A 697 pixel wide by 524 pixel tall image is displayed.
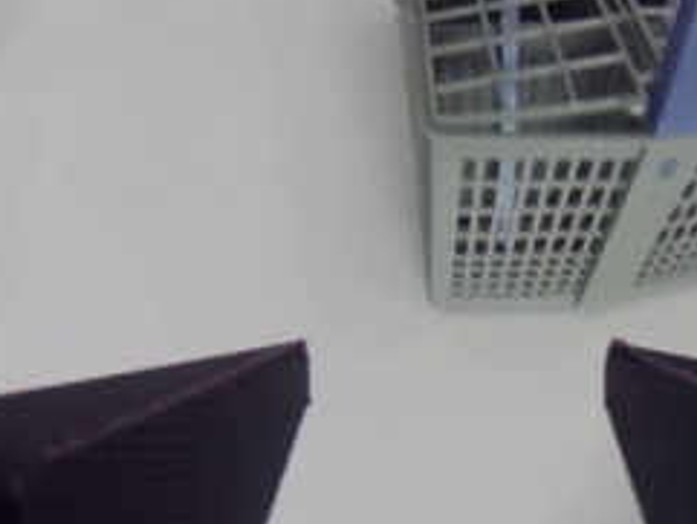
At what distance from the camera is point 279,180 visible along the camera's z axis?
0.326 meters

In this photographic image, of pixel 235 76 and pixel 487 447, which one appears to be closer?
pixel 487 447

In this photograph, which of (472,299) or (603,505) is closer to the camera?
(603,505)

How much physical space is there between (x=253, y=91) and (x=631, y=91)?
233mm

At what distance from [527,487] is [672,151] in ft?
0.455

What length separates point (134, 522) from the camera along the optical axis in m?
0.064

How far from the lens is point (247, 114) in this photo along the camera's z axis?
351mm

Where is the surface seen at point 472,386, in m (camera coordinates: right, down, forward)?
(0.049, 0.051, 0.263)

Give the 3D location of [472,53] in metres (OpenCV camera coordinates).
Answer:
(0.039, -0.066, 0.199)

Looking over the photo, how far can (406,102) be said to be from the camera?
0.346 m

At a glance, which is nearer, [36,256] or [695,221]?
[695,221]

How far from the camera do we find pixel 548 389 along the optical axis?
0.847 feet

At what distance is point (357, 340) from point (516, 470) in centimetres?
8.5

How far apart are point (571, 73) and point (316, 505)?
0.181 m

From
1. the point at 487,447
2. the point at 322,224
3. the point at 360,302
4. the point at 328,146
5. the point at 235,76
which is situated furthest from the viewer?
the point at 235,76

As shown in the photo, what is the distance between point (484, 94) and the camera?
0.193 meters

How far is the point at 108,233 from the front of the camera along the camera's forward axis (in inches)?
12.58

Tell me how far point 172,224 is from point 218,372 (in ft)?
0.793

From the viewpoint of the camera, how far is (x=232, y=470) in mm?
88

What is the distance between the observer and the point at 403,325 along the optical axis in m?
0.280

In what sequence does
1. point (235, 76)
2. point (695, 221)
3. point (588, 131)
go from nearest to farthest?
point (588, 131)
point (695, 221)
point (235, 76)

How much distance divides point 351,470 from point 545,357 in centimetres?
9.3

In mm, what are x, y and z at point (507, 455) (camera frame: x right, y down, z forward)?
(60, 77, 246)
